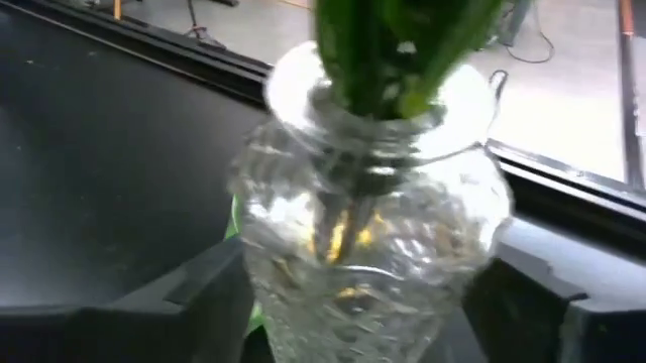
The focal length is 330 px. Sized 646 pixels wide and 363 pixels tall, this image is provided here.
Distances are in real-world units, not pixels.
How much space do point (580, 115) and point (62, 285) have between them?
89.82 inches

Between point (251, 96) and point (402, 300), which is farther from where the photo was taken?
point (251, 96)

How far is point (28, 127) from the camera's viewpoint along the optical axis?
0.25m

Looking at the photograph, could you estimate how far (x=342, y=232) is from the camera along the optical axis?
6.8cm

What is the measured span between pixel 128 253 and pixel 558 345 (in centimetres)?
19.0

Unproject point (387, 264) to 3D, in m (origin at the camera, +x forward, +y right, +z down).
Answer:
(0.068, 0.012, 0.017)

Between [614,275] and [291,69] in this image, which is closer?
[291,69]

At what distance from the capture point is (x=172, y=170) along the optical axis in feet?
0.72

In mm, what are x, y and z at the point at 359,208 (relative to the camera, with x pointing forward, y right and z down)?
(68, 6, 5)

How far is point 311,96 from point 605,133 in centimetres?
218.7

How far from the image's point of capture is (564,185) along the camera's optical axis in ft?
0.66

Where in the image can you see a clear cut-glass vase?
[368, 263]

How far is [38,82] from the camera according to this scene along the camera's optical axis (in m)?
0.29

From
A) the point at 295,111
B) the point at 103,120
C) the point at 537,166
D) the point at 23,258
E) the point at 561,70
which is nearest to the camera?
the point at 295,111

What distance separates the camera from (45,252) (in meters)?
0.17

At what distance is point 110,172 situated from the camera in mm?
217

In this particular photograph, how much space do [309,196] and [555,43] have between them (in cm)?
313.3

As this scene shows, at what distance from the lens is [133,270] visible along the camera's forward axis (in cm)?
16.8
